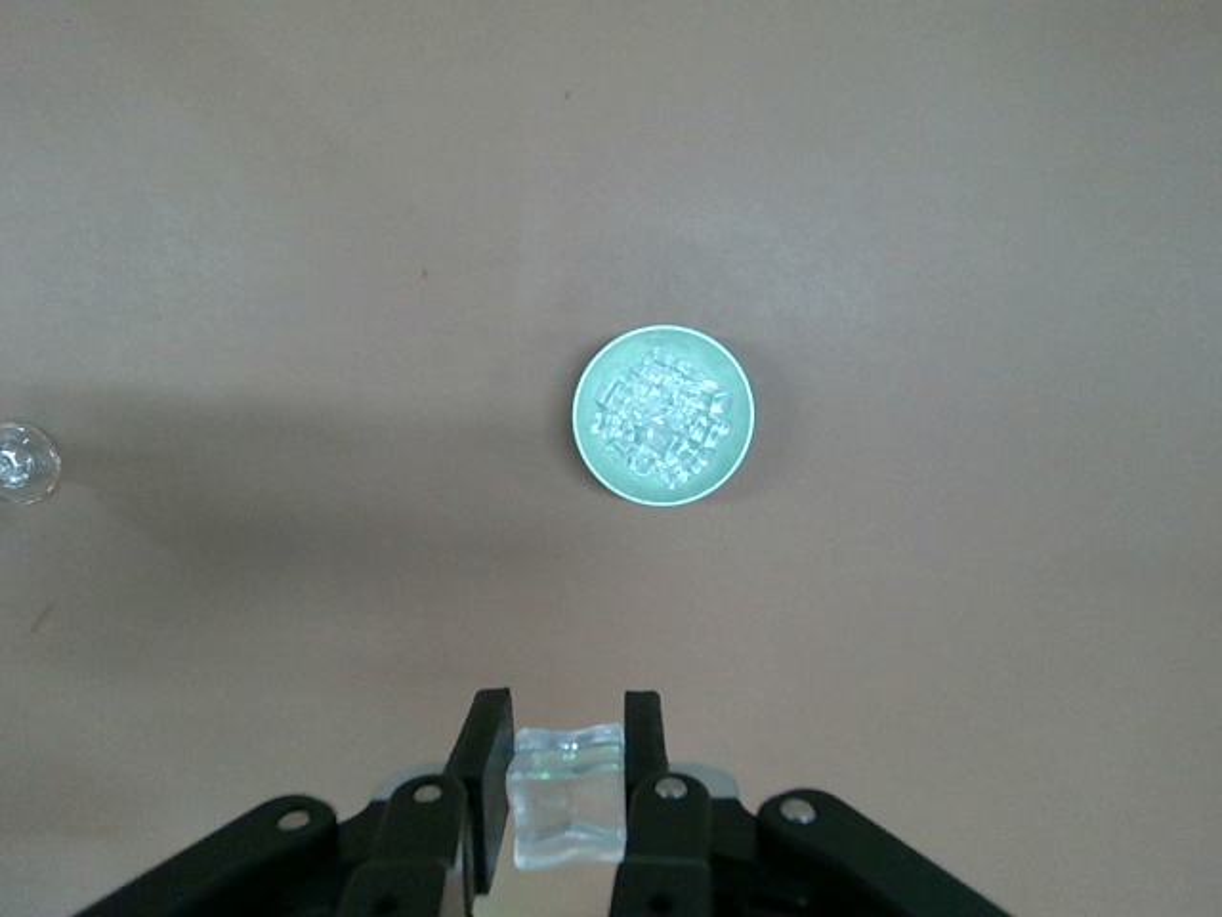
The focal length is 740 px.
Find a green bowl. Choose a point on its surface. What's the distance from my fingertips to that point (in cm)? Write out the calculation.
Where the fingertips would meet: at (566, 730), depth ≈ 16.4 cm
Green bowl: at (690, 344), depth ≈ 57.0 cm
Forward = object depth − fingertip depth = 57.0 − 16.4 = 40.6 cm
Right of the fingertips ≈ 6.8 cm
Down from the fingertips ≈ -15.0 cm
Total distance = √(forward² + right² + down²) = √(40.6² + 6.8² + (-15.0)²) = 43.8 cm
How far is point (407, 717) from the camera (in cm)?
65.4
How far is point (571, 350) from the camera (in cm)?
59.9
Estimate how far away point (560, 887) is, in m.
0.680
